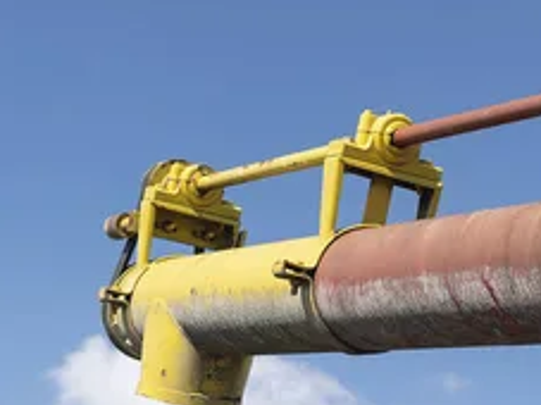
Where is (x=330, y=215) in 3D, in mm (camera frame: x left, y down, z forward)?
(-280, 62, 7973)

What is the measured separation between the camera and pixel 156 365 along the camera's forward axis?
915cm

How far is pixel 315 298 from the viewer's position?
776cm

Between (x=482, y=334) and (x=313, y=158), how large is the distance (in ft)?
5.72

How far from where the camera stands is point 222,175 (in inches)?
385

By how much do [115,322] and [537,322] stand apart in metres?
3.65

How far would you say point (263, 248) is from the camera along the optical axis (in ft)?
27.2

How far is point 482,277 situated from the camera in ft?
22.1

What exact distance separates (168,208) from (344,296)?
266 centimetres

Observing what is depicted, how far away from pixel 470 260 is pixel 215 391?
2.73 m

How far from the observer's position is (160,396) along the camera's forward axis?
913 centimetres

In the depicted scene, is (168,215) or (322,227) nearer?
(322,227)

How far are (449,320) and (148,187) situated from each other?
135 inches

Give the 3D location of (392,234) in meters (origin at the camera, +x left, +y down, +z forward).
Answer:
(-0.53, 0.14, 7.41)

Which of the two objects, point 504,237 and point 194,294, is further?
point 194,294

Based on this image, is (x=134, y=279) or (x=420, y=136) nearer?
(x=420, y=136)

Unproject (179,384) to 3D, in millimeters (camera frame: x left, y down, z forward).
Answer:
(483, 975, 9102)

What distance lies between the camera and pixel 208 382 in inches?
360

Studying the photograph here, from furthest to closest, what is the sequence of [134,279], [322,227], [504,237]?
[134,279]
[322,227]
[504,237]

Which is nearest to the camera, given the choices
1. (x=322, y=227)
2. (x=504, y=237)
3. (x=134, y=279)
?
(x=504, y=237)

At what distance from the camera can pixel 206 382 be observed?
9.13 metres

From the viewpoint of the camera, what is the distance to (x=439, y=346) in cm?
737

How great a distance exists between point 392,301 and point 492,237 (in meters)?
0.75
